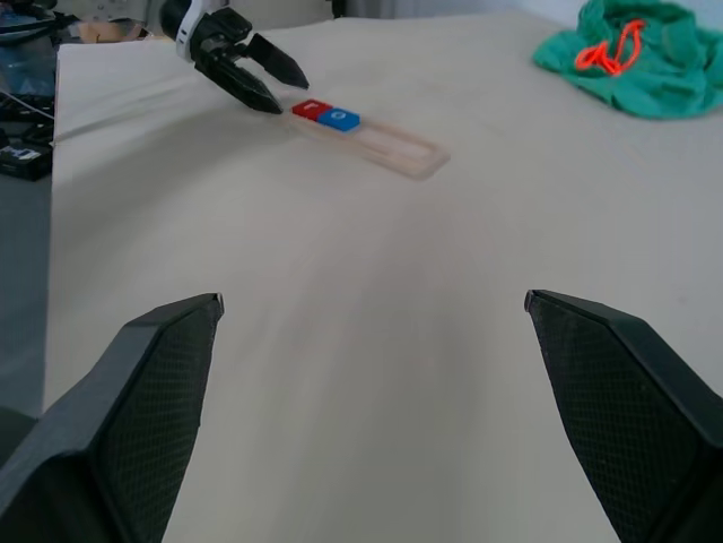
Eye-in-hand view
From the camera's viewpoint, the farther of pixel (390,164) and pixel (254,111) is pixel (254,111).
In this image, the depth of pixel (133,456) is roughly 6.1 cm.
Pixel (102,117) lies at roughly 46.3 cm from the camera.
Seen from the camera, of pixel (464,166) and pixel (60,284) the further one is pixel (464,166).
